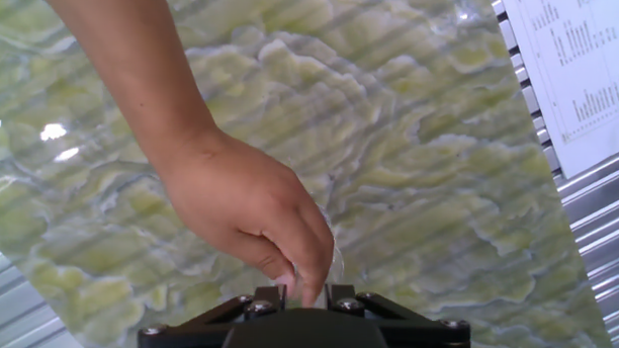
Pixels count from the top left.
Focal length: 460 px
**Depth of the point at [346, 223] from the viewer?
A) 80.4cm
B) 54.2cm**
B

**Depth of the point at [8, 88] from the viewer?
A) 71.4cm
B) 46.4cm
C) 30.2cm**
B

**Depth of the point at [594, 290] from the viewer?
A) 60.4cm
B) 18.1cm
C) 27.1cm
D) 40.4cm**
A

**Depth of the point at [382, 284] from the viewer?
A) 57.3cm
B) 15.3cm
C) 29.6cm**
A

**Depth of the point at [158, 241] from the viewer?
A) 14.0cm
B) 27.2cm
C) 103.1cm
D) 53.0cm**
D

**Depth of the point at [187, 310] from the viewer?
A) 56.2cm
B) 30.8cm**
A

